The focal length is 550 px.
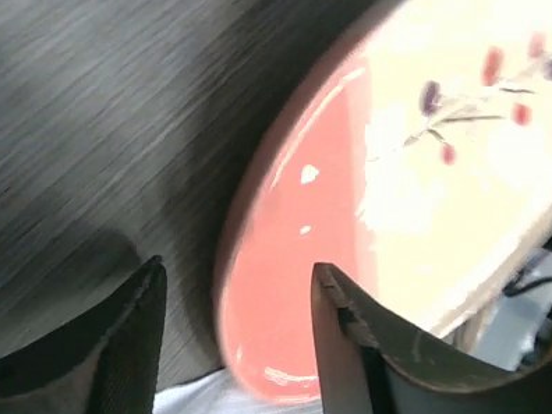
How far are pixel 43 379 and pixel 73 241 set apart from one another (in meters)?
0.064

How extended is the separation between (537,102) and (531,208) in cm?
7.1

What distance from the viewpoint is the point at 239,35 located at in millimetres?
145

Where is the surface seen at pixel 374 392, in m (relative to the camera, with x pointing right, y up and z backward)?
(0.014, -0.026, -0.076)

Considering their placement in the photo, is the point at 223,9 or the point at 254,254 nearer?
the point at 223,9

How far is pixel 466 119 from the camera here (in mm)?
207

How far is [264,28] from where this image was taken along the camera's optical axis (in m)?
0.152

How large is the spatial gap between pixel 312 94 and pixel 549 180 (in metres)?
0.174

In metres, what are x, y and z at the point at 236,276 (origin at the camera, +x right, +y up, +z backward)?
(-0.012, -0.021, -0.165)

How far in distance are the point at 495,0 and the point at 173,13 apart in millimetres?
112

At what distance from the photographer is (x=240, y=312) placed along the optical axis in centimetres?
17.5

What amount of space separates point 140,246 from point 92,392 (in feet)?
0.247

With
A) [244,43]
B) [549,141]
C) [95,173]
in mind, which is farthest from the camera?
[549,141]

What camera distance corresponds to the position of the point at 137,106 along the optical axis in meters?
0.127

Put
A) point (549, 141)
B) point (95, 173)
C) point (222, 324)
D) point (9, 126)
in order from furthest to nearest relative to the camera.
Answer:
point (549, 141) → point (222, 324) → point (95, 173) → point (9, 126)

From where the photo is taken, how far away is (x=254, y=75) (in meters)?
0.156

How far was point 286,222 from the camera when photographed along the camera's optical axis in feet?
0.550

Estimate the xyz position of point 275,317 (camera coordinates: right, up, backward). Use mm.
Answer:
(0, -38, -191)

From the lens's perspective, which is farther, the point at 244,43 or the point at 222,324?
the point at 222,324

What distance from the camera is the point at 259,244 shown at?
0.548ft

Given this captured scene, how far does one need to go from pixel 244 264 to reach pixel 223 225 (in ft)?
0.045

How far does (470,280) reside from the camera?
11.00 inches

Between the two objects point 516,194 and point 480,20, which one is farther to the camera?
point 516,194
